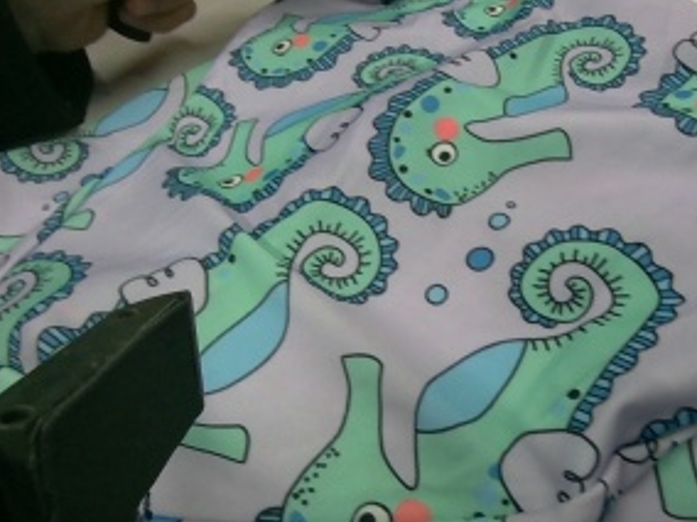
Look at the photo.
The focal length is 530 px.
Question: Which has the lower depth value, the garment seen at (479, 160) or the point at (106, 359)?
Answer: In this photo, of the garment seen at (479, 160) and the point at (106, 359), the one closer to the camera is the point at (106, 359).

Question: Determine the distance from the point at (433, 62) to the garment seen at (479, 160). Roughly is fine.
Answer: Straight-line distance, the point at (433, 62) to the garment seen at (479, 160): 7 centimetres.

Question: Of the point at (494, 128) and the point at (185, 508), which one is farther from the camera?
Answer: Comparing the point at (185, 508) with the point at (494, 128), the object at greater depth is the point at (494, 128).

